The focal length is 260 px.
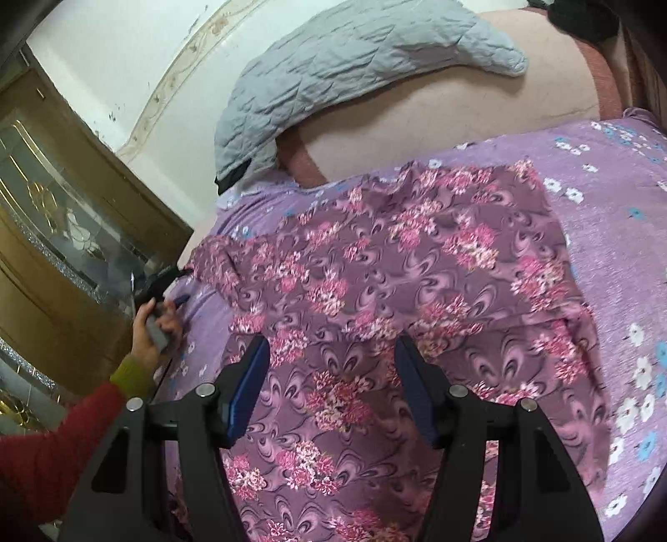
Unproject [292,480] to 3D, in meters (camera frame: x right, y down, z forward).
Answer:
(-0.035, 0.188, 0.179)

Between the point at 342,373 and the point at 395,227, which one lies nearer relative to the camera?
the point at 342,373

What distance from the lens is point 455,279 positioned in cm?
22.9

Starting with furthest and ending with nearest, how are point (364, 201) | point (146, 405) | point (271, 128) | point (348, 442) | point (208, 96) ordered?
point (208, 96)
point (271, 128)
point (364, 201)
point (348, 442)
point (146, 405)

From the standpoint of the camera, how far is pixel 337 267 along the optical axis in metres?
0.322

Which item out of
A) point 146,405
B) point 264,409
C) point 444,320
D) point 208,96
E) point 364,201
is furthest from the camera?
point 208,96

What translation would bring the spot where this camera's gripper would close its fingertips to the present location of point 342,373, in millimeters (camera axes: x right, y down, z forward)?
(11, 56, 103)

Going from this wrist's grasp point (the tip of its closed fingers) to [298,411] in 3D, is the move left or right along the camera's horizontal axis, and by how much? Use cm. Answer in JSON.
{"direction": "left", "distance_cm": 3.2}

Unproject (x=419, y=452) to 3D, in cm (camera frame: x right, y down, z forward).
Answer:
(6.7, 13.3, 15.2)

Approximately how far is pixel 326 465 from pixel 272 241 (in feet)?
1.292

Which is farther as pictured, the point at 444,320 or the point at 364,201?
the point at 364,201

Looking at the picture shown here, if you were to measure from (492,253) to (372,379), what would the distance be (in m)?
0.168

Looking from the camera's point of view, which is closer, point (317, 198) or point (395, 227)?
point (395, 227)

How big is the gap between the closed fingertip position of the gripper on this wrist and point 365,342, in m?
0.118

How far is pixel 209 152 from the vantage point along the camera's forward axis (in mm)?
880

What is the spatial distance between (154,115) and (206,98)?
0.304 metres

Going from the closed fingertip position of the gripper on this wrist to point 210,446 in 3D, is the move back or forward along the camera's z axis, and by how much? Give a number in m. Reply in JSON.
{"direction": "back", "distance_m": 0.078}

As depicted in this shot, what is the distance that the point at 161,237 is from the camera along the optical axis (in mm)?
1056

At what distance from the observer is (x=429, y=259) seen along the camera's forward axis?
0.845ft

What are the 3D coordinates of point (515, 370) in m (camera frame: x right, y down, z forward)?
(0.142, 0.073, 0.150)

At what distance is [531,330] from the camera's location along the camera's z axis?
6.23 inches

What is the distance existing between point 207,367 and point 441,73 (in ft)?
1.948

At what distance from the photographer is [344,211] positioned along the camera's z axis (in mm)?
372

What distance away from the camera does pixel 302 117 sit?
0.389 meters

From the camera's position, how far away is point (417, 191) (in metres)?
0.299

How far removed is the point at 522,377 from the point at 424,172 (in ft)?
0.891

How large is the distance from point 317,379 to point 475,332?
0.155 m
